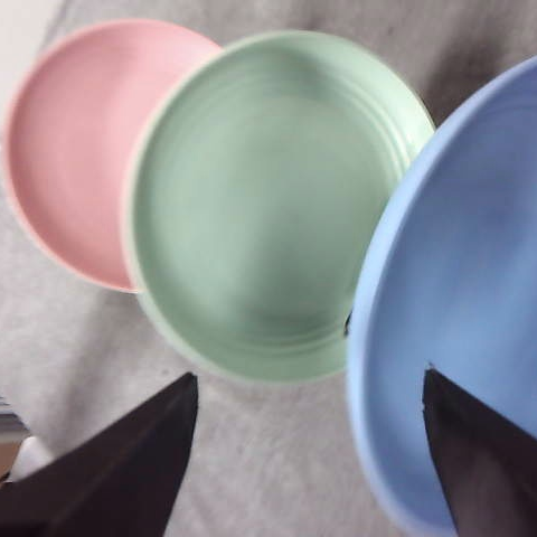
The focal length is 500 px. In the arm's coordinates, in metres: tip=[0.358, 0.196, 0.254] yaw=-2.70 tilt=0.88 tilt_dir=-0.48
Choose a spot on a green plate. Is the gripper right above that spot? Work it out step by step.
Green plate: at (266, 201)
Going straight down, the gripper lands at: (374, 394)
Gap right in the image ≈ -0.108 m
Gap up in the image ≈ 0.115 m
Image right, in the arm's axes = (cos(yaw), sin(yaw)) = (cos(-2.70), sin(-2.70)) = (-0.904, -0.427)
Image up, in the arm's axes = (-sin(yaw), cos(yaw)) = (0.427, -0.904)
Move = gap right × image right + gap up × image up = -0.108 × (-0.904, -0.427) + 0.115 × (0.427, -0.904) = (0.147, -0.058) m
Goal = tip + move = (0.358, 0.196) + (0.147, -0.058) = (0.505, 0.138) m
Length of the move = √(0.147² + (-0.058)²) = 0.158 m
Lined up (within 0.02 m)? 0.158 ≥ 0.02, so no
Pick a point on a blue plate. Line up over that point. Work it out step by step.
Blue plate: at (500, 270)
Going straight down, the gripper lands at: (374, 394)
Gap right in the image ≈ 0.017 m
Gap up in the image ≈ 0.056 m
Image right, in the arm's axes = (cos(yaw), sin(yaw)) = (cos(-2.70), sin(-2.70)) = (-0.904, -0.427)
Image up, in the arm's axes = (-sin(yaw), cos(yaw)) = (0.427, -0.904)
Move = gap right × image right + gap up × image up = 0.017 × (-0.904, -0.427) + 0.056 × (0.427, -0.904) = (0.009, -0.058) m
Goal = tip + move = (0.358, 0.196) + (0.009, -0.058) = (0.367, 0.138) m
Length of the move = √(0.009² + (-0.058)²) = 0.059 m
Lined up already (within 0.02 m)? 0.059 ≥ 0.02, so no
